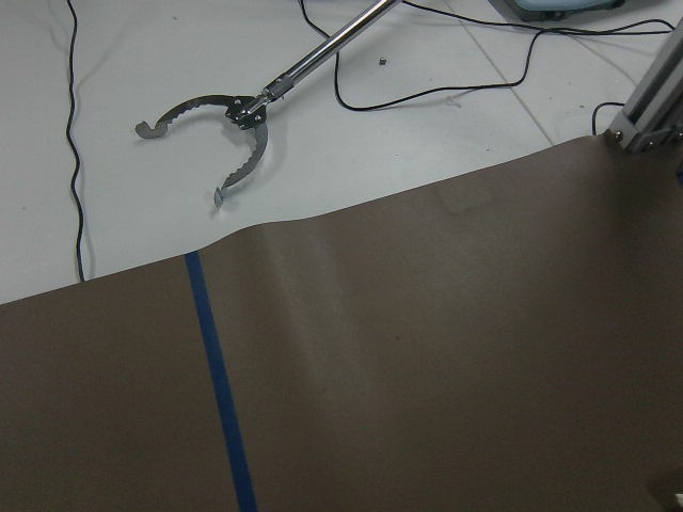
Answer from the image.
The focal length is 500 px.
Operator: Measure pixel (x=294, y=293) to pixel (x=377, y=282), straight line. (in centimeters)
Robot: 6.1 cm
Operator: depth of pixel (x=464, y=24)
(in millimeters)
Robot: 683 mm
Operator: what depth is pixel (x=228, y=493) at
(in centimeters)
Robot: 29.2 cm
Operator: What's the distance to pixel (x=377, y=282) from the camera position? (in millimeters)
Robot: 363 mm
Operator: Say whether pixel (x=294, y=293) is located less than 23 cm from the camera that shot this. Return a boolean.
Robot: False
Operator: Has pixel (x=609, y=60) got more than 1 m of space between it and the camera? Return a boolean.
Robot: False
